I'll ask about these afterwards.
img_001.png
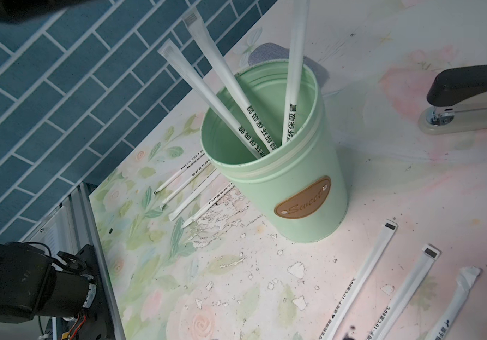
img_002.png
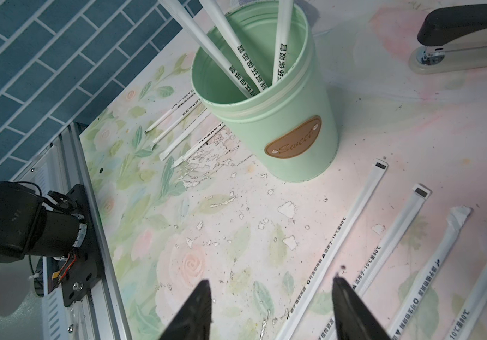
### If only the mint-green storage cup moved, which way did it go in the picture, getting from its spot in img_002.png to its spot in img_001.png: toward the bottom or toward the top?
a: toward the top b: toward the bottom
b

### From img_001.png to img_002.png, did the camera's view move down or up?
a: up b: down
b

